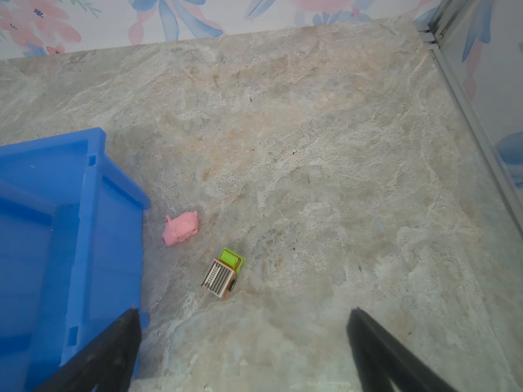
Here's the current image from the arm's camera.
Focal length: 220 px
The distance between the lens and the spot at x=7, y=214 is 231 millimetres.
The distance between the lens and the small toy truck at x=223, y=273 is 231 millimetres.
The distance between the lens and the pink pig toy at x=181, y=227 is 257 millimetres.
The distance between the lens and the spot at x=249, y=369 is 232 millimetres.
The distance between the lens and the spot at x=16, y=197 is 242 millimetres.
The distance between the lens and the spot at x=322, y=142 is 333 millimetres.
